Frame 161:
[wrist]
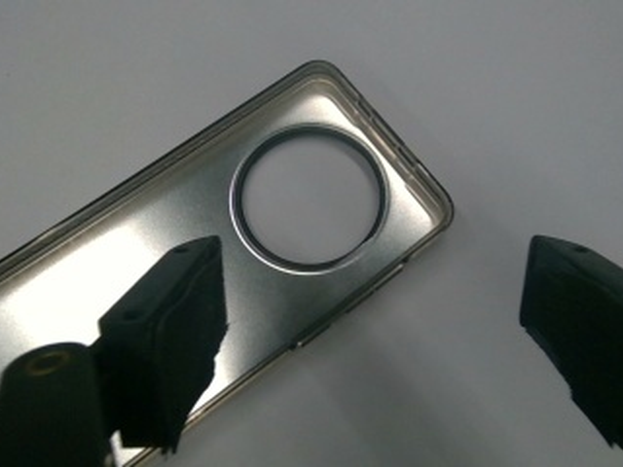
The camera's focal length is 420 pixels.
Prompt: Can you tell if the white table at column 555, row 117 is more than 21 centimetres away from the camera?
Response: No

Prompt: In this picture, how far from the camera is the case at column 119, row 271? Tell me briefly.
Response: 15.0 centimetres from the camera.

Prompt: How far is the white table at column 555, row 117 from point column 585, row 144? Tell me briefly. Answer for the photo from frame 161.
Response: Approximately 1.5 centimetres.

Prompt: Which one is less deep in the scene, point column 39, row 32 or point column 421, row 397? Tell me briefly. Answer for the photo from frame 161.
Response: Point column 421, row 397, I think.

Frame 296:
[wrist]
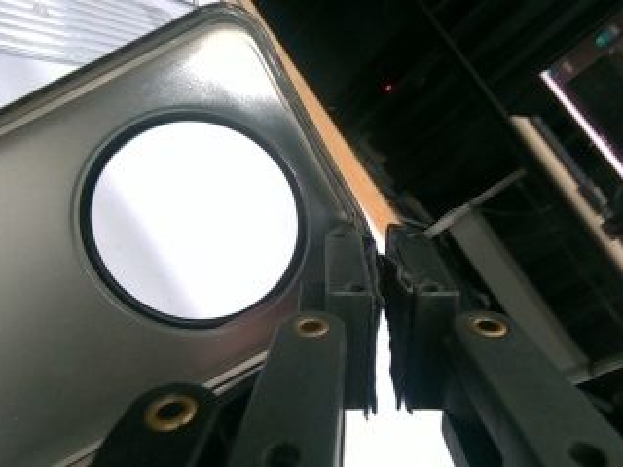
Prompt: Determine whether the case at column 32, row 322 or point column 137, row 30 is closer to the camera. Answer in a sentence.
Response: The closer one is the case at column 32, row 322.

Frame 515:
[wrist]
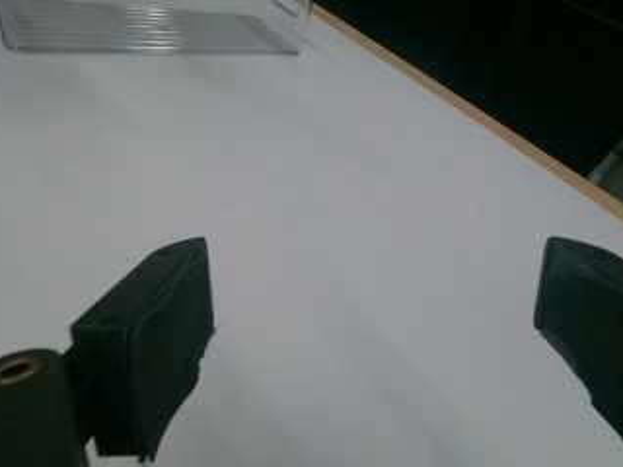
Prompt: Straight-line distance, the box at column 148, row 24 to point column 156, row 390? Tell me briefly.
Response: Around 39.2 centimetres.

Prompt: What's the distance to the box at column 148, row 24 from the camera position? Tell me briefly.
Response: Close to 38.0 centimetres.

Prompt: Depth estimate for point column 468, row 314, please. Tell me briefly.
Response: Close to 22.6 centimetres.

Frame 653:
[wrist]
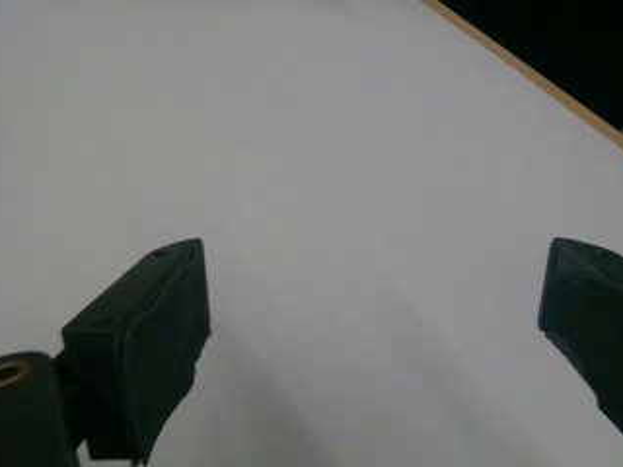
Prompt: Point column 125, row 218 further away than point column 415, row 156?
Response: No

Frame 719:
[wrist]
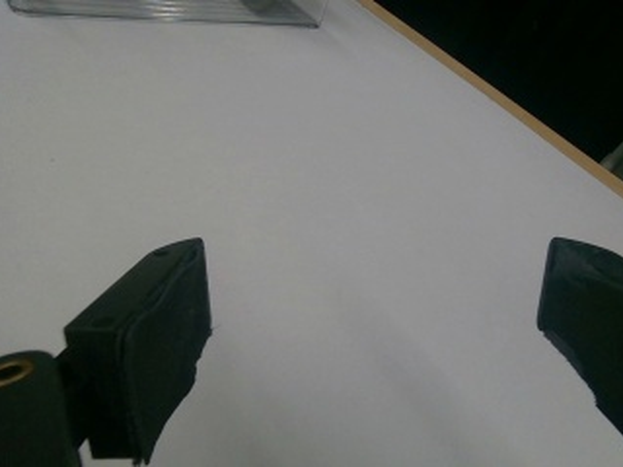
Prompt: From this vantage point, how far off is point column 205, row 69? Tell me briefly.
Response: About 29.8 centimetres.

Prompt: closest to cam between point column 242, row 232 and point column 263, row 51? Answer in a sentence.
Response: Point column 242, row 232 is nearer the lens.

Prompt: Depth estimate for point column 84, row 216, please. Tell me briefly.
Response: Approximately 18.5 centimetres.

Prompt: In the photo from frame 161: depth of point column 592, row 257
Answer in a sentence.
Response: It's roughly 7.9 centimetres from the lens.

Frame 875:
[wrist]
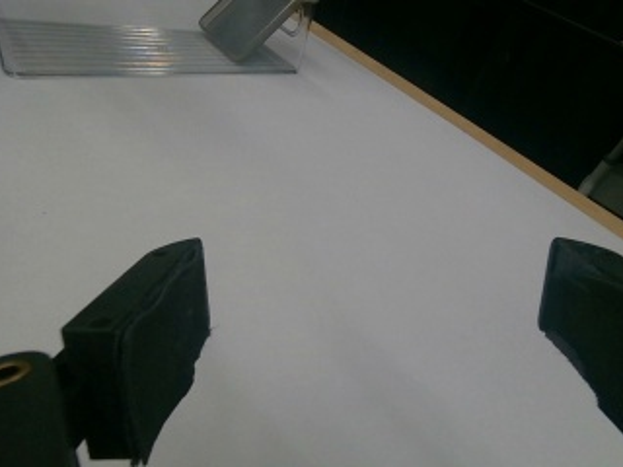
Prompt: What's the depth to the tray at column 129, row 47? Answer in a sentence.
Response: It's about 36.7 centimetres away.

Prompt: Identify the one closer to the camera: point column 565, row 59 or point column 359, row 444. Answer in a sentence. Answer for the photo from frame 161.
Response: Point column 359, row 444 is in front.

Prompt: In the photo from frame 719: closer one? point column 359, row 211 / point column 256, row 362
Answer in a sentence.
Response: I'd say point column 256, row 362.

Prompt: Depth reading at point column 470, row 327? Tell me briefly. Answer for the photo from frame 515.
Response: Roughly 21.9 centimetres from the viewpoint.

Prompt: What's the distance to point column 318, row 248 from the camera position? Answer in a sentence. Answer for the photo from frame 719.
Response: That's 21.2 centimetres.

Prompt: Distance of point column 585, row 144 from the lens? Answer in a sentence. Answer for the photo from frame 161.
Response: That's 15.8 centimetres.

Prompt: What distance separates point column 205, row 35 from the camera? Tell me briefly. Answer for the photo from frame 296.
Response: Around 8.4 centimetres.

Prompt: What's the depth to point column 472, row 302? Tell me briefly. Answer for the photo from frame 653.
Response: 19.0 centimetres.

